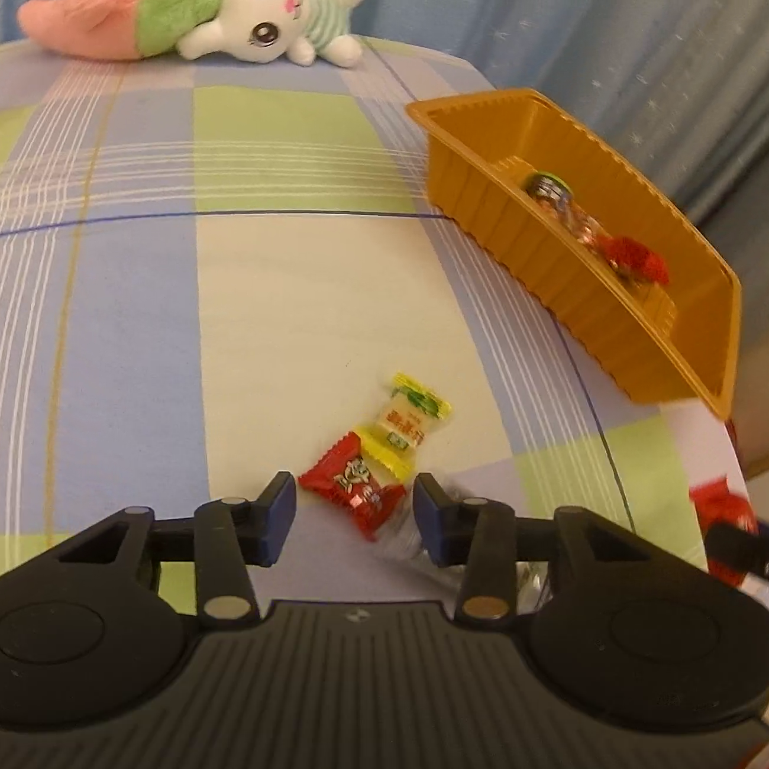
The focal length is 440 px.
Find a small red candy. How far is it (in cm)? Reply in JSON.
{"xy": [340, 476], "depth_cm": 17.7}
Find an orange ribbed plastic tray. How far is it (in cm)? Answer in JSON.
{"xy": [488, 139], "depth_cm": 31.7}
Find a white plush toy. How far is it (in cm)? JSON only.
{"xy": [255, 30], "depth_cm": 31.1}
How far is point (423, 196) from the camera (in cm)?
29.9
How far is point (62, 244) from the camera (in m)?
0.201
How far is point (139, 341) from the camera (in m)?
0.189
